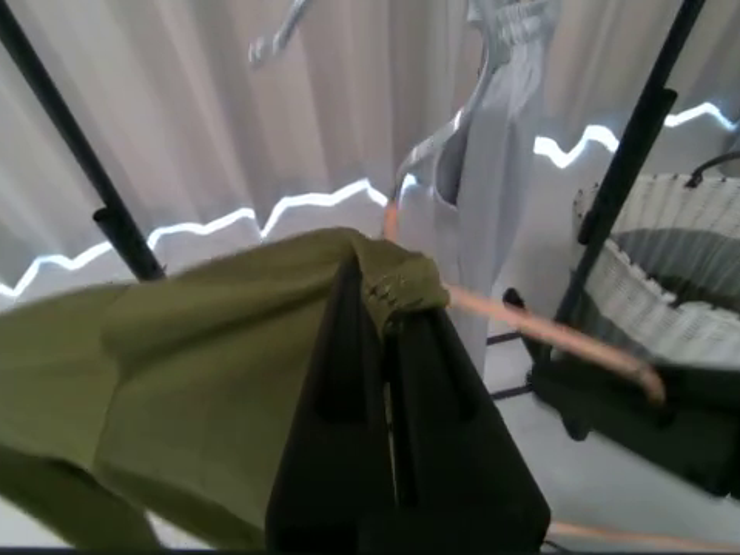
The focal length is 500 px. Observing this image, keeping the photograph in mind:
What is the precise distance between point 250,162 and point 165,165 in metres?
0.235

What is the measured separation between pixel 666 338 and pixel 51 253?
1.618 m

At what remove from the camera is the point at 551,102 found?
63.60 inches

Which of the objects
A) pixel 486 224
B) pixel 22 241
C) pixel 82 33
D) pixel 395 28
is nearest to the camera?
pixel 486 224

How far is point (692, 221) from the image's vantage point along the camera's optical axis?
1.062 m

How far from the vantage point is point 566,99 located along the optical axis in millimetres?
1612

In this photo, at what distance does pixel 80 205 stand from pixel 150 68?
47.8 centimetres

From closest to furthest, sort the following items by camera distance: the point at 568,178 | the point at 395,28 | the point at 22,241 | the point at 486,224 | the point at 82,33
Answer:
1. the point at 486,224
2. the point at 82,33
3. the point at 395,28
4. the point at 22,241
5. the point at 568,178

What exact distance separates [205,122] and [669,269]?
46.39 inches

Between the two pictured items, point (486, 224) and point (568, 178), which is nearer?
point (486, 224)

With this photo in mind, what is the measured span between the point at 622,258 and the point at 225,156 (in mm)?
1025

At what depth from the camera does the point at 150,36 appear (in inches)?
42.35

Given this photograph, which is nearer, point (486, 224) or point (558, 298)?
point (486, 224)

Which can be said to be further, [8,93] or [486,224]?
[8,93]

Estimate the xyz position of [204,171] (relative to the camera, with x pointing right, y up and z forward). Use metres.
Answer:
(-0.480, 0.304, 1.416)

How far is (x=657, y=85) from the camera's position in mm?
655

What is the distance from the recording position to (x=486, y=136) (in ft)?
1.512

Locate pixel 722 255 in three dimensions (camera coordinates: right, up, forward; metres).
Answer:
(0.735, 0.047, 1.102)

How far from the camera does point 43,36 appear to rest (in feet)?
3.299

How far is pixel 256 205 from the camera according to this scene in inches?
59.45

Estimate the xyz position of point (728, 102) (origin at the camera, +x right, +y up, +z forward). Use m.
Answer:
(1.229, 0.603, 1.815)

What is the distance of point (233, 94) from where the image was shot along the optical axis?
49.14 inches

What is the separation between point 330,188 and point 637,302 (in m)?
0.986
